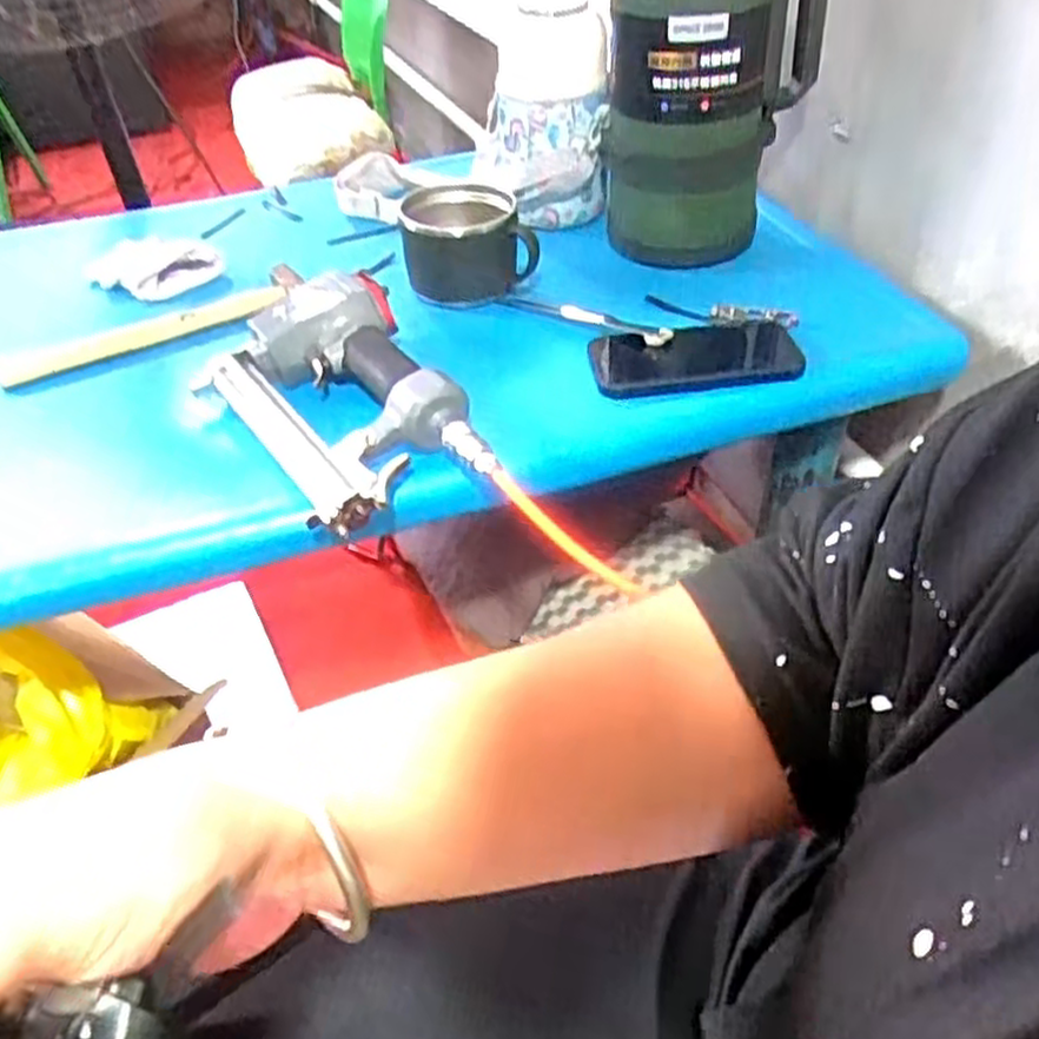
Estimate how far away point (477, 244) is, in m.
0.797
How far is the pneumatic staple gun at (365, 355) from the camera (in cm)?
66.6
